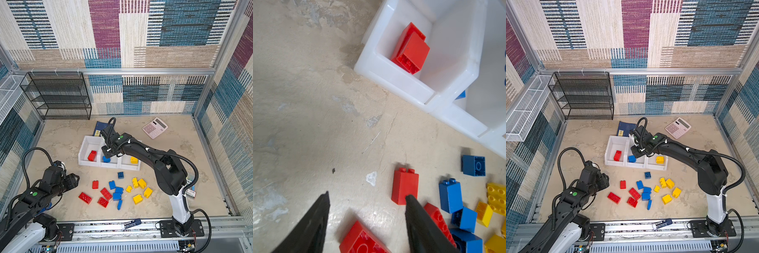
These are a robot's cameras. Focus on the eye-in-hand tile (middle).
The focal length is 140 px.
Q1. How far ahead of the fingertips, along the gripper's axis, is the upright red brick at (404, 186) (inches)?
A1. 2.8 in

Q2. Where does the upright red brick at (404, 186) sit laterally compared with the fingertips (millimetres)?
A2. 51 mm right

